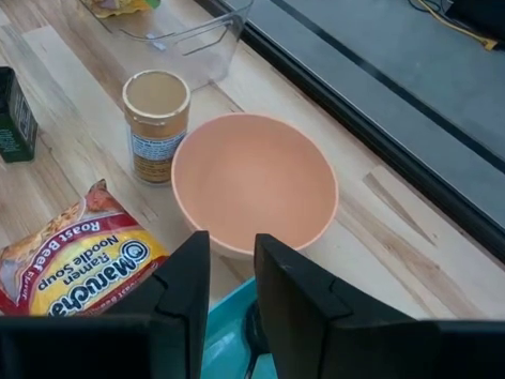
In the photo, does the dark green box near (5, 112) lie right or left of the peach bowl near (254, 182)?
Left.
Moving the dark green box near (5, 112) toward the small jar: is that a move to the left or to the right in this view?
Right.
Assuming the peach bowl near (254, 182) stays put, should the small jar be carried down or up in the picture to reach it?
Down.
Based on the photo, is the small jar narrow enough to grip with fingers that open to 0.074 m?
Yes.
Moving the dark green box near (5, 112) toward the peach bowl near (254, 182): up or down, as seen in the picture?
Down.
